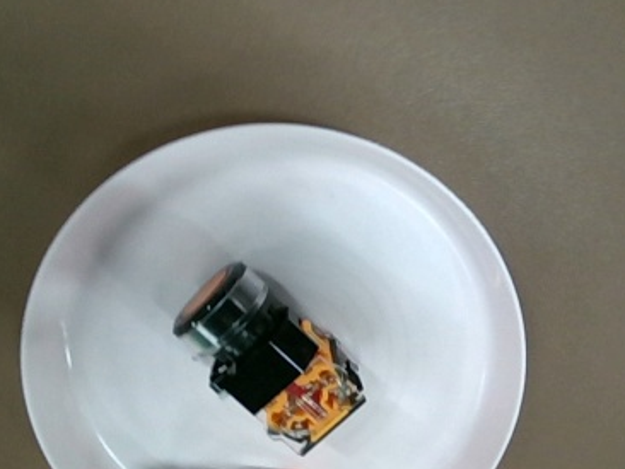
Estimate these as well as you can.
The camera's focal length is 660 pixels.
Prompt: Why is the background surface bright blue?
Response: The background surface isn't blue; it's brown.

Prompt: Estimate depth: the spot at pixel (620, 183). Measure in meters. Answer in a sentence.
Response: In this image, the depth of the spot at pixel (620, 183) is roughly 0.247 m.

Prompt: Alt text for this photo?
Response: Push-button switch on a white plate

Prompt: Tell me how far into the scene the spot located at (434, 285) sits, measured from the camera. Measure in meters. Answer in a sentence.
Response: Seen from the camera, the spot located at (434, 285) lies at a depth of 0.250 m.

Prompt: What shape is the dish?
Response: The dish is round.

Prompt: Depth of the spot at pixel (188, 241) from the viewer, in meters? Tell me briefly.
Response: The spot at pixel (188, 241) sits 0.248 m from the camera.

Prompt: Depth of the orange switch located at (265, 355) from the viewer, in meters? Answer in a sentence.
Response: The z-distance from the camera to the orange switch located at (265, 355) is 0.227 m.

